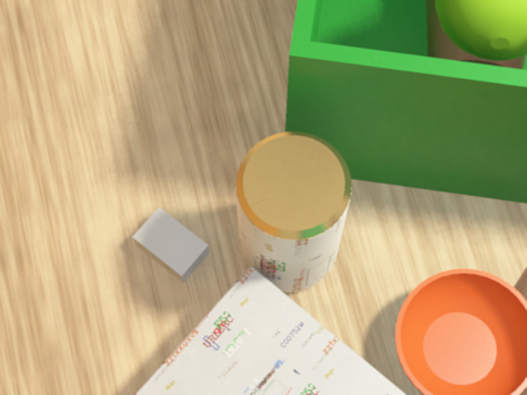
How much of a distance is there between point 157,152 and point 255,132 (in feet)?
0.229

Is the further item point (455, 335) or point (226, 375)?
point (455, 335)

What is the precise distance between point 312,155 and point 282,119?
0.145m

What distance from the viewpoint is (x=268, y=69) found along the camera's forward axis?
761 millimetres

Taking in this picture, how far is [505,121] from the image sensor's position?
0.612 meters

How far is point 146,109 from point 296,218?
0.657ft

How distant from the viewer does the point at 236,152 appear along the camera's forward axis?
0.739m

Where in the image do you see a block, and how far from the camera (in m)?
(171, 244), 0.697 m

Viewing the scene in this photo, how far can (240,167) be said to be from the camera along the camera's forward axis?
607 mm

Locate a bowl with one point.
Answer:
[464, 335]

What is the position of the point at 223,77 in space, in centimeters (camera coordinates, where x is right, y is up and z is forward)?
(-2.9, 8.6, 75.9)

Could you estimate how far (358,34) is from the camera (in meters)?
0.767

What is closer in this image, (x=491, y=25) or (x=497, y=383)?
(x=491, y=25)

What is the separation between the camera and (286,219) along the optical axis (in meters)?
0.594

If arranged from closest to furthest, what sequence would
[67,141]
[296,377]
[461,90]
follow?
[461,90] < [296,377] < [67,141]

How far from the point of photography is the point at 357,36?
76.7cm

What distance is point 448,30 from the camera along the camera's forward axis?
643 mm

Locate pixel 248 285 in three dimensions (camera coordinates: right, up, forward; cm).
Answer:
(-0.9, -5.5, 65.4)

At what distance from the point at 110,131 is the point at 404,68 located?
0.829 ft
